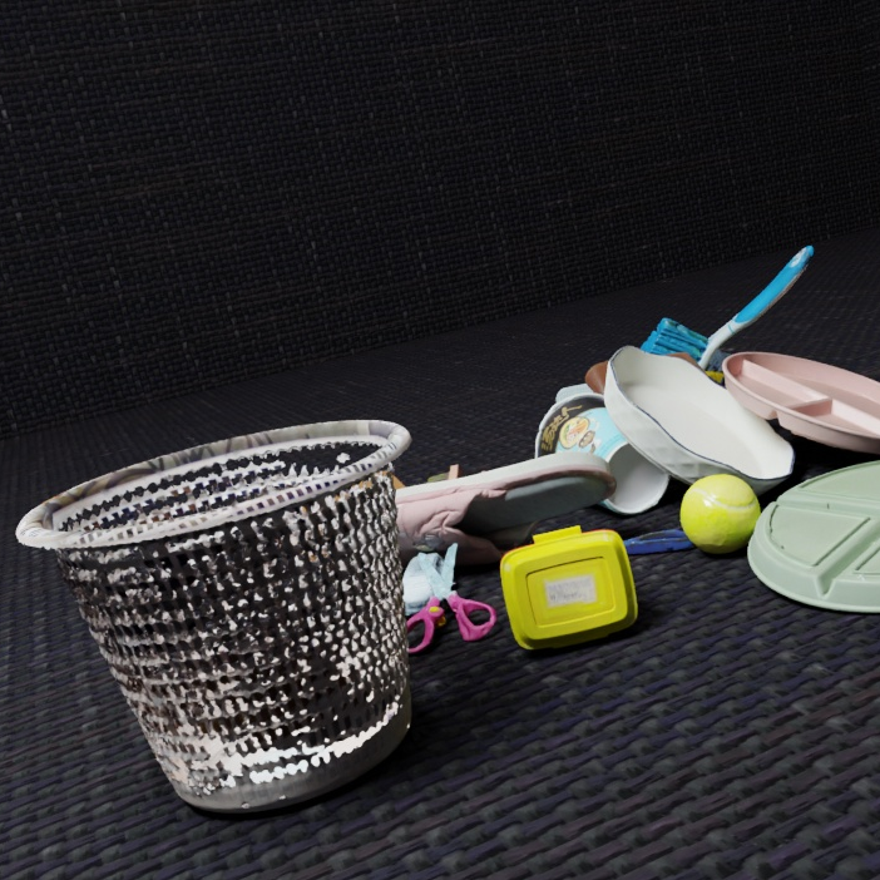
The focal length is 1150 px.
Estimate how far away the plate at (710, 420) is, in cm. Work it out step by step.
Opposite edges: (607, 361), (774, 488)
Real size: about 19.9 cm
Apparent size = sqrt((774 - 607)^2 + (488 - 361)^2) = 210 px
Depth = focal length * real size / apparent size = 1150 * 19.9 / 210 = 109.0 cm
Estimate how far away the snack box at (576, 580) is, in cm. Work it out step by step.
Opposite edges: (503, 601), (632, 572)
Real size: about 9.6 cm
Apparent size = sqrt((632 - 503)^2 + (601 - 572)^2) = 132 px
Depth = focal length * real size / apparent size = 1150 * 9.6 / 132 = 83.6 cm
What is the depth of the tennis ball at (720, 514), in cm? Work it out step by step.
Opposite edges: (679, 512), (761, 512)
Real size: about 6.7 cm
Apparent size = 761 - 679 = 82 px
Depth = focal length * real size / apparent size = 1150 * 6.7 / 82 = 94.0 cm
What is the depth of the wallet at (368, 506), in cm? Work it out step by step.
Opposite edges: (303, 505), (415, 551)
Real size: about 12.6 cm
Apparent size = sqrt((415 - 303)^2 + (551 - 505)^2) = 121 px
Depth = focal length * real size / apparent size = 1150 * 12.6 / 121 = 119.8 cm
